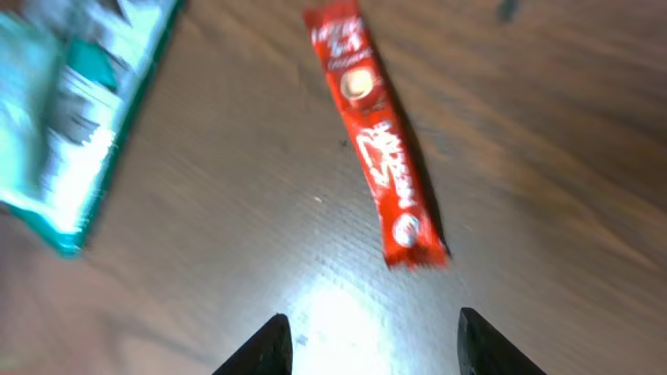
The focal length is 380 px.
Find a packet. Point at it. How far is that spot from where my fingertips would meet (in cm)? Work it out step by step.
Where the fingertips would meet: at (366, 344), depth ≈ 9.5 cm
Packet: at (412, 243), depth ≈ 21.2 cm
Ahead = object depth − fingertip depth = 21.2 − 9.5 = 11.7 cm
Right of the fingertips ≈ 2.6 cm
Down from the fingertips ≈ -1.4 cm
Straight-line distance = √(ahead² + right² + down²) = √(11.7² + 2.6² + (-1.4)²) = 12.1 cm
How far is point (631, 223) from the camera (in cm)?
17.9
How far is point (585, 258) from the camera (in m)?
0.185
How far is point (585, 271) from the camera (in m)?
0.185
